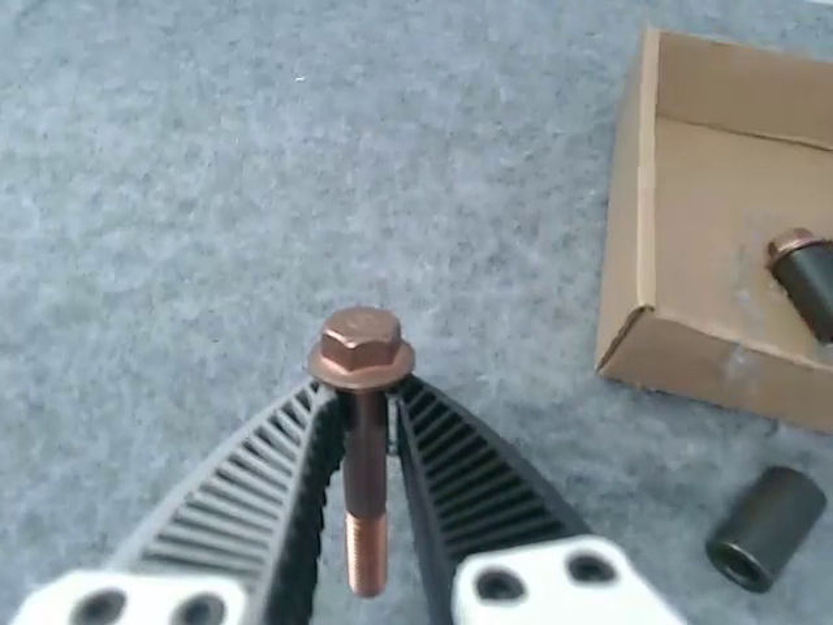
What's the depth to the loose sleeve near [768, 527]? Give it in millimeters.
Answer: 153 mm
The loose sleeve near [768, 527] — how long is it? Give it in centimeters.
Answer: 3.6 cm
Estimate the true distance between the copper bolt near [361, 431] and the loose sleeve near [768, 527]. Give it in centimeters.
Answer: 11.5 cm
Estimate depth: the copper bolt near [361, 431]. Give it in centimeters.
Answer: 11.4 cm
